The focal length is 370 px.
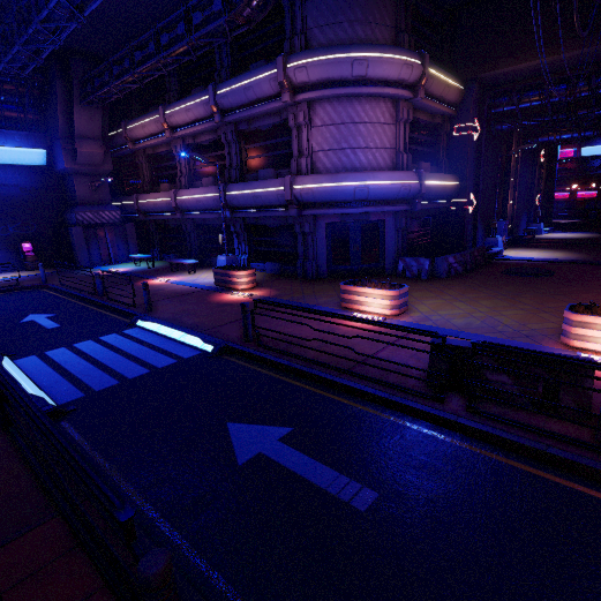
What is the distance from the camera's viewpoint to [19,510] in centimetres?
464

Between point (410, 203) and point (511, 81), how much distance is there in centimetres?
974

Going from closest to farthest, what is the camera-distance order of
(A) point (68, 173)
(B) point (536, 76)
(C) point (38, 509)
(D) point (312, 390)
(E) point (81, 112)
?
(C) point (38, 509)
(D) point (312, 390)
(B) point (536, 76)
(E) point (81, 112)
(A) point (68, 173)

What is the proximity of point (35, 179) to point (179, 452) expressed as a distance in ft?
91.9

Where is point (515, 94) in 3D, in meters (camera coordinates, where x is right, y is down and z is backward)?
(11.72, -11.24, -19.61)

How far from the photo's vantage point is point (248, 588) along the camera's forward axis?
3650mm

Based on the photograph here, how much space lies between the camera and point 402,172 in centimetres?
1577

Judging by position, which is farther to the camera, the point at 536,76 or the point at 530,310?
the point at 536,76

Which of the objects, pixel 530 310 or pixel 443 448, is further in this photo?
pixel 530 310

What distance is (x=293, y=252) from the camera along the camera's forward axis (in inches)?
741

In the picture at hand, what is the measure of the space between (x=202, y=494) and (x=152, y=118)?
23484 millimetres

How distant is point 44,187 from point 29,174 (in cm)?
108

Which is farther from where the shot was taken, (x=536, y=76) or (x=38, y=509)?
(x=536, y=76)

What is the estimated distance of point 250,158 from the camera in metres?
19.3

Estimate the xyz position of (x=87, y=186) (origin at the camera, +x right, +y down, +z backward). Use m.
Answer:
(-14.39, -7.74, -25.72)

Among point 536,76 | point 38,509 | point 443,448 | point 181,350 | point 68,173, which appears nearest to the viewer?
point 38,509

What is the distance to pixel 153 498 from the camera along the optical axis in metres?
4.91

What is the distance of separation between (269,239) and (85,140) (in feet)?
48.9

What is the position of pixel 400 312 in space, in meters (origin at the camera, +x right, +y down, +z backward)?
(3.11, 0.36, -11.21)

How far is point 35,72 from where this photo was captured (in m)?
22.6

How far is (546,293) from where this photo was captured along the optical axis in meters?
12.8

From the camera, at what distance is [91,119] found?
24.1 metres

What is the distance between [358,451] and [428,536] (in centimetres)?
163
